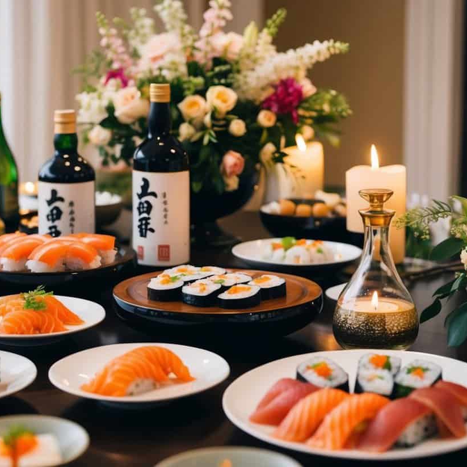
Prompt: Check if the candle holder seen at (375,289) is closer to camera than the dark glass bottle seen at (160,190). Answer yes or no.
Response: Yes

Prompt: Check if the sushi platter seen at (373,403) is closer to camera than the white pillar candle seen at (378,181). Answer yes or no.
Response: Yes

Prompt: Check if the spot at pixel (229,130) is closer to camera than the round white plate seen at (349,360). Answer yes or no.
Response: No

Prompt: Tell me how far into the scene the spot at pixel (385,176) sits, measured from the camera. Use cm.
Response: 196 cm

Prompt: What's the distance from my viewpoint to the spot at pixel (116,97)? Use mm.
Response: 2139 mm

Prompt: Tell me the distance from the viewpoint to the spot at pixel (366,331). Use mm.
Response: 1555 mm

